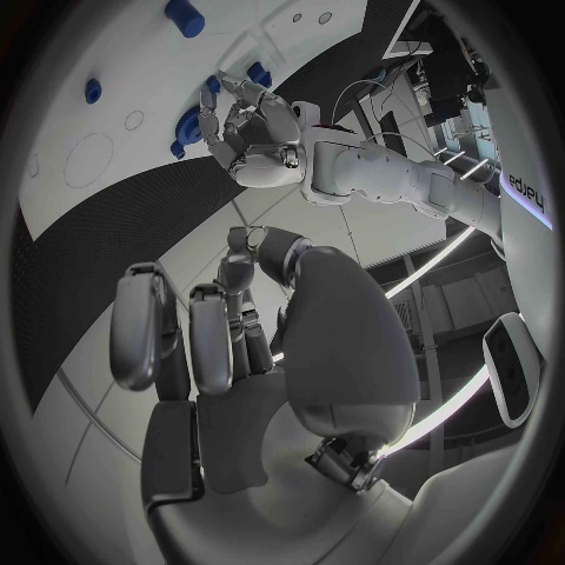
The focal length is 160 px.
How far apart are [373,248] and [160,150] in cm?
156.0

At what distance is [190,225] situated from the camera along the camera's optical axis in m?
0.775

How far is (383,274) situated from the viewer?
2.123 meters

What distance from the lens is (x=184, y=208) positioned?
507mm

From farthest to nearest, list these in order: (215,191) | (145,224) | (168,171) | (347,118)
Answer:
(347,118) > (215,191) > (145,224) > (168,171)

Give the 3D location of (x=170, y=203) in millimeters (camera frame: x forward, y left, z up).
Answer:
(369, 308, 180)

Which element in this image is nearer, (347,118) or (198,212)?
(198,212)

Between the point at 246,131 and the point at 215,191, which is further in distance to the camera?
the point at 215,191

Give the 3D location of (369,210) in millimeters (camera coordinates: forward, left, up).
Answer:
(1168, -774, 489)

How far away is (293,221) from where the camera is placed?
1497 millimetres

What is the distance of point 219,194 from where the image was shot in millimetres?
751

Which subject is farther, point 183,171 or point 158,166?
point 183,171

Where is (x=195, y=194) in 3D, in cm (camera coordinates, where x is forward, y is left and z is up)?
(49.0, 29.4, 24.9)

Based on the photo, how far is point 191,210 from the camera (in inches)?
23.05

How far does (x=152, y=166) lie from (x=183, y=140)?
68 millimetres

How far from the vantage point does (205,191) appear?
53.6 centimetres

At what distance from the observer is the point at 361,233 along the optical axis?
130.0 cm

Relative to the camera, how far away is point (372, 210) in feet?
3.778

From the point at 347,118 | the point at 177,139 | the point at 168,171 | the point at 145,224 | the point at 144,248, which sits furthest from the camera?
the point at 347,118

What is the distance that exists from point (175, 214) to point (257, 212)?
4.032 ft

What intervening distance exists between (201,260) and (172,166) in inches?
54.83

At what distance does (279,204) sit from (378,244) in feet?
3.237

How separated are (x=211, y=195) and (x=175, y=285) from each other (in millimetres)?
959
